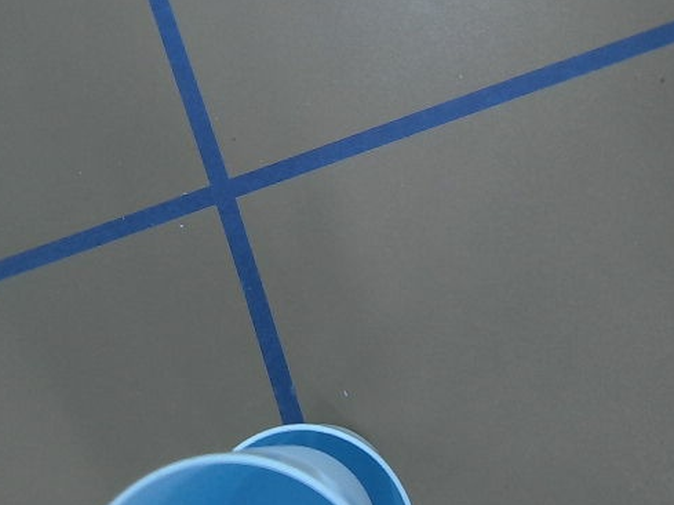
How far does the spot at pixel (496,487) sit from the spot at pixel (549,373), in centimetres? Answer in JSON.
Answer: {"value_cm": 5.6}
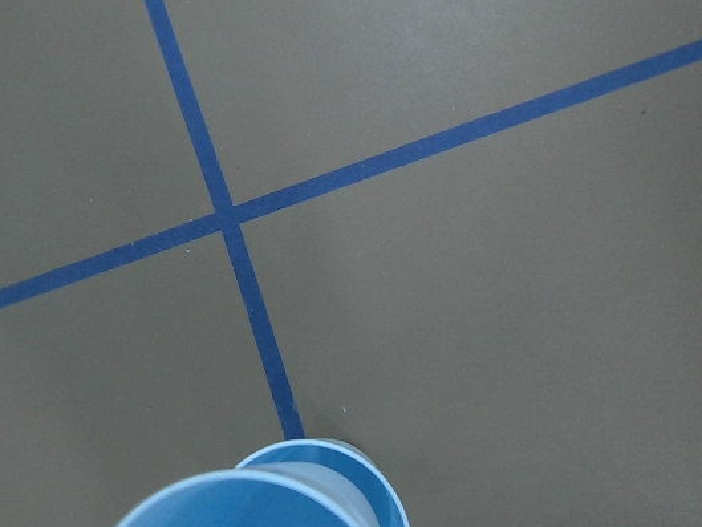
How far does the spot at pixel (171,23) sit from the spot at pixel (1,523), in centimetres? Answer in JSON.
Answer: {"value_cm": 27.5}
